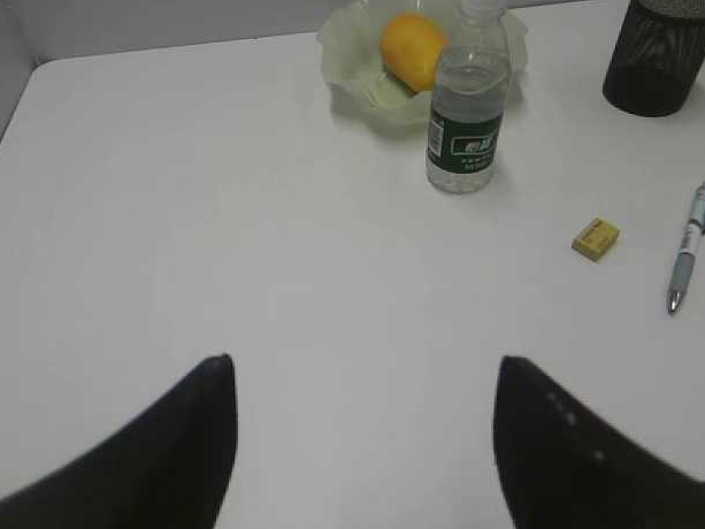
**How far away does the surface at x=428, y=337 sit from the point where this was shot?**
Approximately 41 centimeters

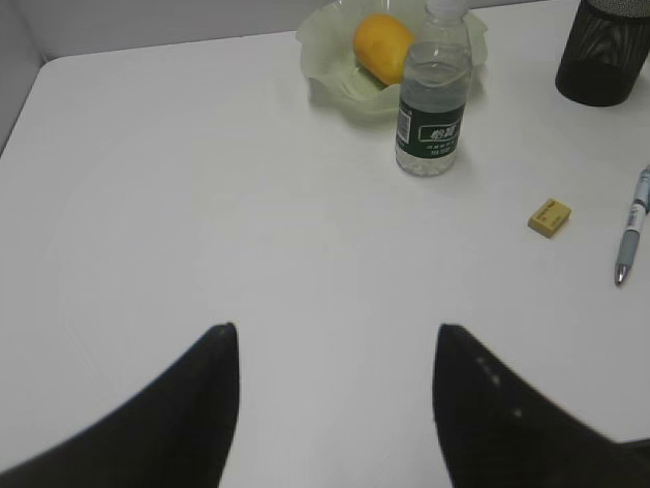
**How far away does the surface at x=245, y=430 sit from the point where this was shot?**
Approximately 35 centimeters

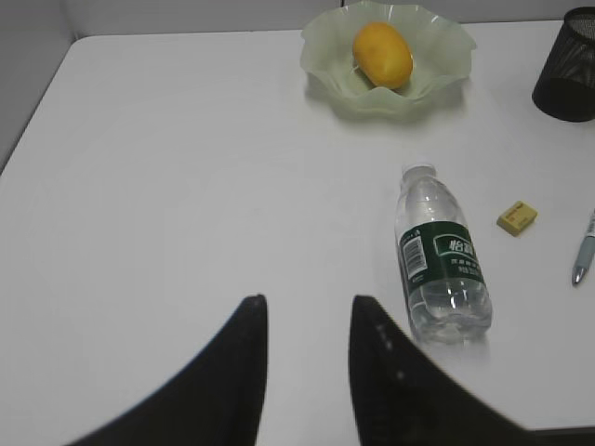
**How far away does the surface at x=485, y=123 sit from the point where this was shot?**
Approximately 54 centimeters

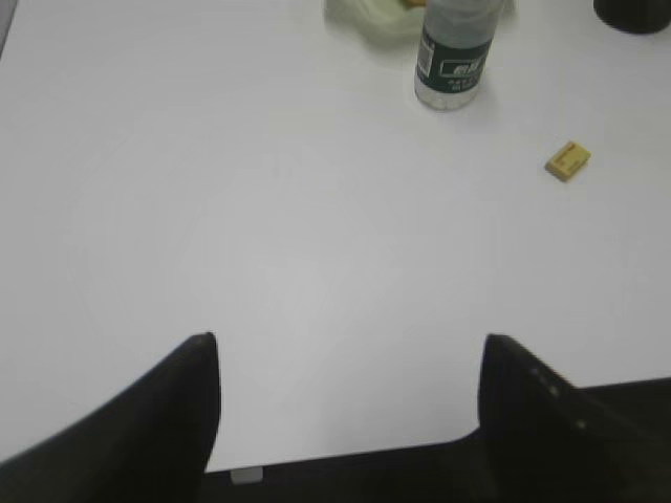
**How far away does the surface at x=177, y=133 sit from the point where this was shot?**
Approximately 48 centimeters

